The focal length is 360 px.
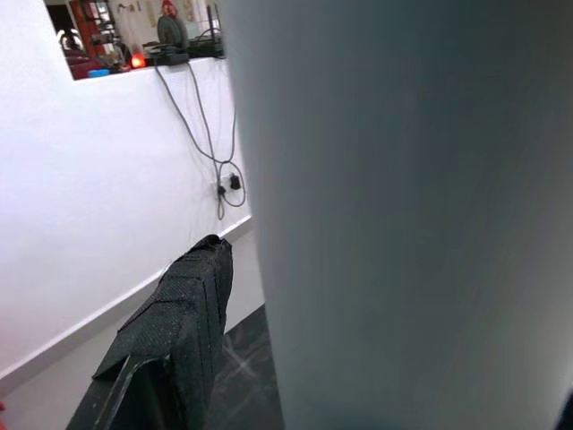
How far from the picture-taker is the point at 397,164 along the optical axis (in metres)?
0.045

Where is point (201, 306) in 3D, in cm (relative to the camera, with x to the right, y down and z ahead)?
(-1.8, 2.0, 7.5)

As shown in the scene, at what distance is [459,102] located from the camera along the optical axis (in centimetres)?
4.0

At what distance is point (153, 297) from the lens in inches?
2.89

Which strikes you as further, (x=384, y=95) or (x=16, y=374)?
(x=16, y=374)

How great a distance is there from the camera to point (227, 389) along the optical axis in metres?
0.259

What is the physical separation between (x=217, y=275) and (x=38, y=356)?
1.175 m

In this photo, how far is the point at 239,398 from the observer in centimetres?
25.2

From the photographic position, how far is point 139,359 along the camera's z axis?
61 mm

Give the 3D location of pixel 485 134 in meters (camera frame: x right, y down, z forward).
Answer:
(0.023, -0.009, 0.041)

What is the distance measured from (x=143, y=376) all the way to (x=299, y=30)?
5.8cm

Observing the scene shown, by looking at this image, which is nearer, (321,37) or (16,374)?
(321,37)

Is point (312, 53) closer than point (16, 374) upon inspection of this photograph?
Yes

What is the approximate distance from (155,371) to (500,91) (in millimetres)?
72

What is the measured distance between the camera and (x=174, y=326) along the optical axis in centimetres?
6.7

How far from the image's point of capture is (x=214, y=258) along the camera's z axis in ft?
0.295

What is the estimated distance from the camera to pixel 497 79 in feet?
0.178

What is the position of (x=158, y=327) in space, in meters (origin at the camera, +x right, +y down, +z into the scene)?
(-0.024, 0.021, 0.066)
